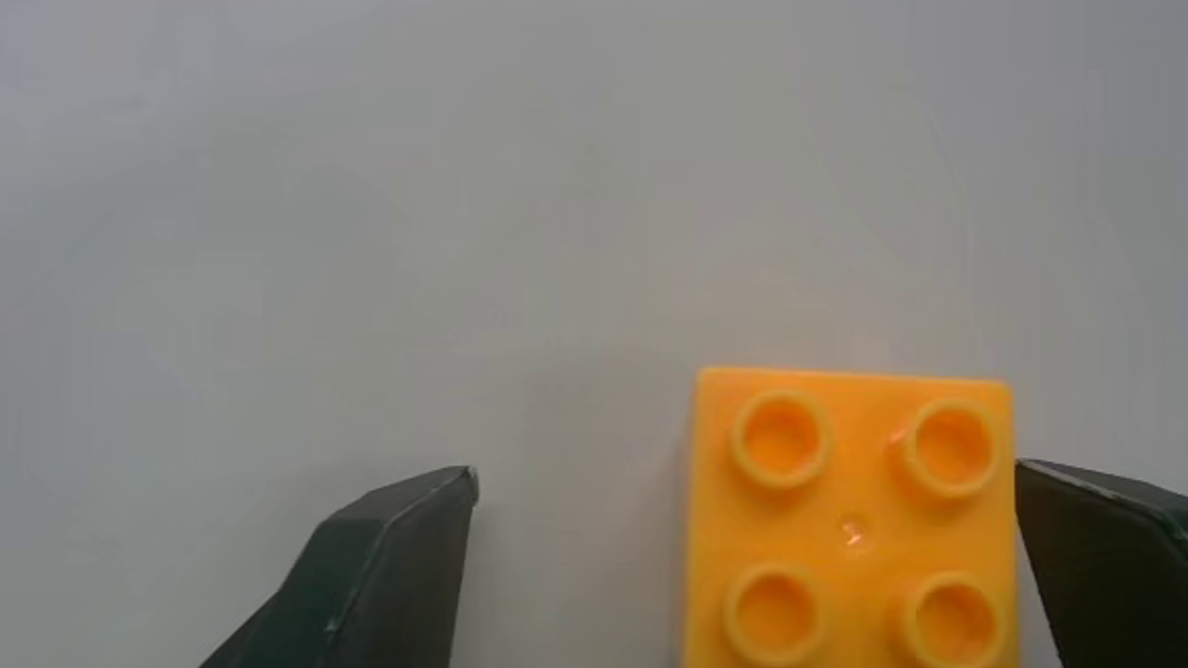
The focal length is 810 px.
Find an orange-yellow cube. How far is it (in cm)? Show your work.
Location: (851, 566)
Opposite edges: (690, 530), (1015, 544)
Span in pixels = √((1015 − 690)² + (544 − 530)²) = 325 px
Physical span ≈ 3.4 cm
Depth = focal length × physical span ÷ span in pixels = 810 × 3.4 ÷ 325 = 8.5 cm
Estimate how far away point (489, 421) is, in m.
0.117
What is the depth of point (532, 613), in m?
0.108
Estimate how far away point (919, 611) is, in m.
0.082
